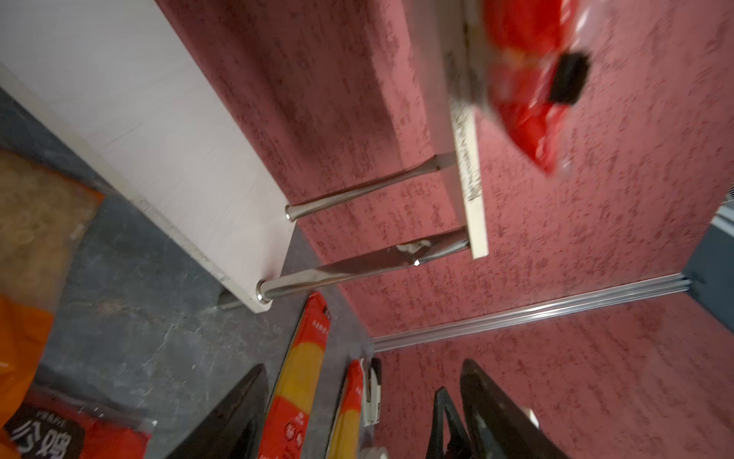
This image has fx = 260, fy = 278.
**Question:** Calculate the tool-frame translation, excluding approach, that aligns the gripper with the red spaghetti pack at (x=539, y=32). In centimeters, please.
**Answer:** Right 6.4 cm, then up 10.5 cm

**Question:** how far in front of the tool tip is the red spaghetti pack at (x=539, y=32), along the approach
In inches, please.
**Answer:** About 2.0 in

